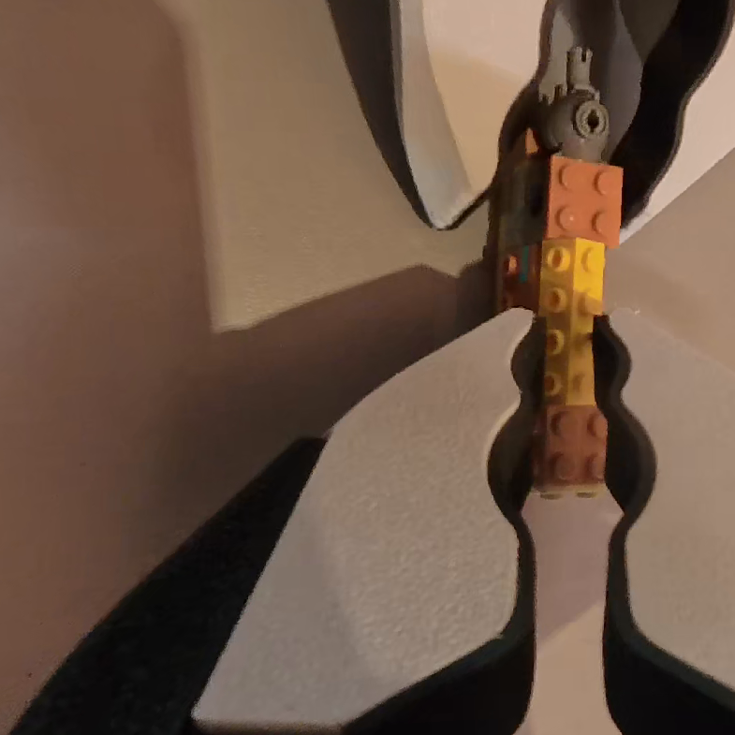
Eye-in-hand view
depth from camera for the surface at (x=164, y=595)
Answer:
About 3.2 in
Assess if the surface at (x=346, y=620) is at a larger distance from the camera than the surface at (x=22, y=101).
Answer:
No
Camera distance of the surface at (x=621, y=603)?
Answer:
About 2.7 in
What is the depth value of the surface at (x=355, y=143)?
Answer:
About 6.5 in
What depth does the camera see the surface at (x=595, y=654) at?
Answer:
About 7.1 in
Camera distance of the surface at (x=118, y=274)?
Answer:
About 6.2 in
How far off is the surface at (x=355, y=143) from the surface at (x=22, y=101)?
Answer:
About 2.3 in
